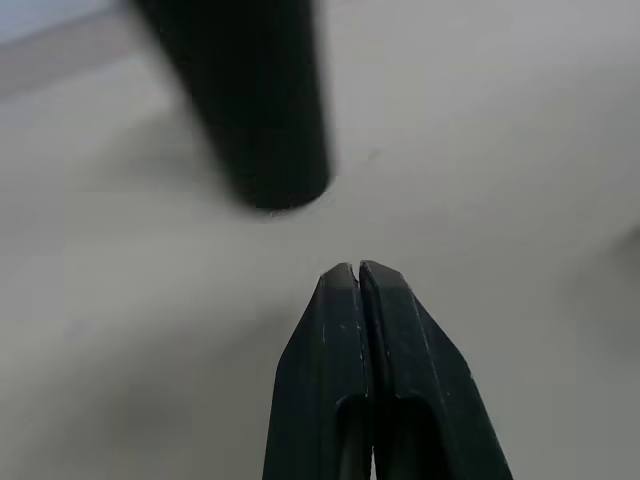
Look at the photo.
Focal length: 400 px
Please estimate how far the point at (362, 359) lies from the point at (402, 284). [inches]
Roughly 0.8 in.

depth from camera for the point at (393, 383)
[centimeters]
Roughly 5.9 cm.

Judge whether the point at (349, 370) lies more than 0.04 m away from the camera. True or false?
True.

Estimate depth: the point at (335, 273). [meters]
Roughly 0.083 m.

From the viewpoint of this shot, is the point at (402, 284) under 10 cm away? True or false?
True.

